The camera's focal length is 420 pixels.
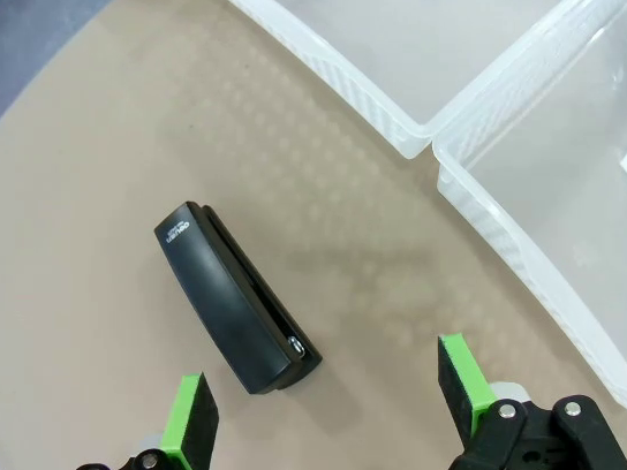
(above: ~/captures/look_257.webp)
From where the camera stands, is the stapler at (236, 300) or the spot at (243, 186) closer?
the stapler at (236, 300)
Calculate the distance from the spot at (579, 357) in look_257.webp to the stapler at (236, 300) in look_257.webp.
approx. 20.9 centimetres
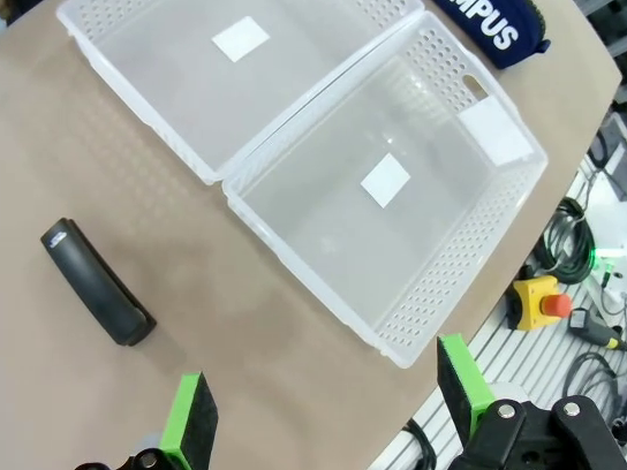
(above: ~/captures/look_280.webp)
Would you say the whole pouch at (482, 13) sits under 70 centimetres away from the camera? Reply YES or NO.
YES
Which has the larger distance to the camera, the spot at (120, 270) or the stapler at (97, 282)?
the spot at (120, 270)
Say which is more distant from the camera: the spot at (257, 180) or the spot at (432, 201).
the spot at (432, 201)
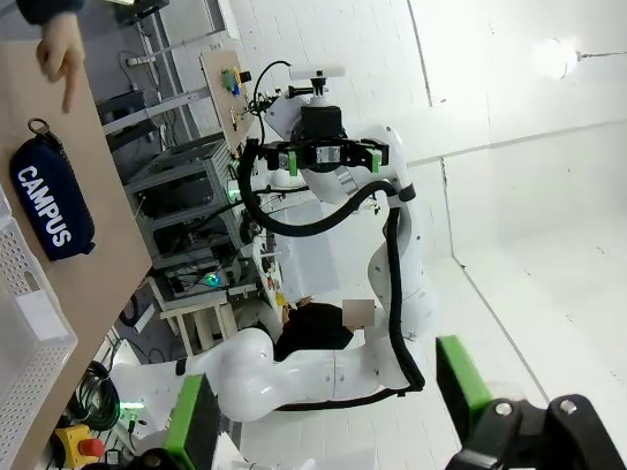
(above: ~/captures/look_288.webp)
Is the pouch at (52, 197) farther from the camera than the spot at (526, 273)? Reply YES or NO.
NO
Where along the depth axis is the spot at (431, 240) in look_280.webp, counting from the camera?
approx. 43.5 centimetres
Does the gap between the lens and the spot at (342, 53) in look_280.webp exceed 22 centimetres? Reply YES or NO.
YES
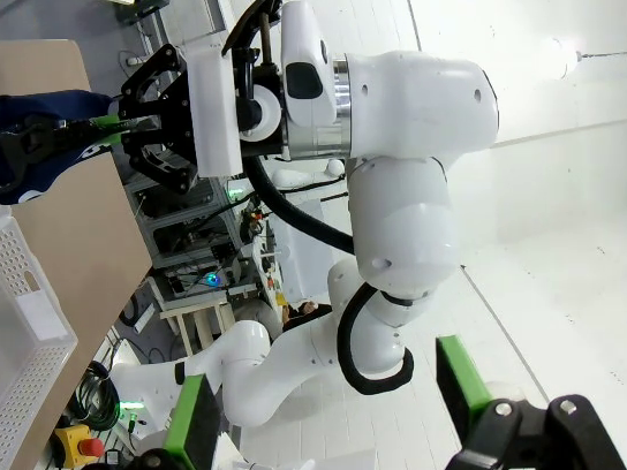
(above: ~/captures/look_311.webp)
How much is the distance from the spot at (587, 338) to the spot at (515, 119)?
approx. 214.2 centimetres
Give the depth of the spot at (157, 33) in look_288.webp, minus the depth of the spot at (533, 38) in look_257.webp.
316.1 centimetres
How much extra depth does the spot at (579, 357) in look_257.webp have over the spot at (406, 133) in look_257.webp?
approx. 3.8 centimetres
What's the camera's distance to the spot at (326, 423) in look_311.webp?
approx. 264.0 centimetres
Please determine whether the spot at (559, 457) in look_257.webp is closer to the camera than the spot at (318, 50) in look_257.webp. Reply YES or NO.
YES
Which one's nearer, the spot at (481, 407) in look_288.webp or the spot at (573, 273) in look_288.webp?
the spot at (481, 407) in look_288.webp
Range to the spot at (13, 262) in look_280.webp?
approx. 30.3 centimetres
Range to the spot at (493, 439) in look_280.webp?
approx. 8.4 centimetres
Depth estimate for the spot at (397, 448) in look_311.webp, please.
approx. 228.5 centimetres
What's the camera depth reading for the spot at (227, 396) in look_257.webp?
approx. 24.4 centimetres
